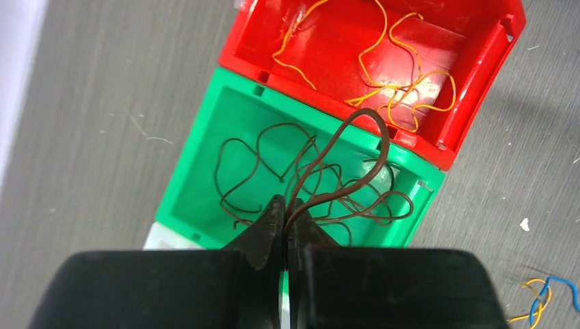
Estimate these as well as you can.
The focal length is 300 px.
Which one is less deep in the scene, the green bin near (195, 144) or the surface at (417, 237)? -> Of the green bin near (195, 144) and the surface at (417, 237), the one in front from the camera's view is the green bin near (195, 144).
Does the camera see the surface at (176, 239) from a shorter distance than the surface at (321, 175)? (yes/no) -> Yes.
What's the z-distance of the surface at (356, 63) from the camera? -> The distance from the camera to the surface at (356, 63) is 10.1 inches.
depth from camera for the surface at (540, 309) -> From the lens, the surface at (540, 309) is about 9.6 inches away.
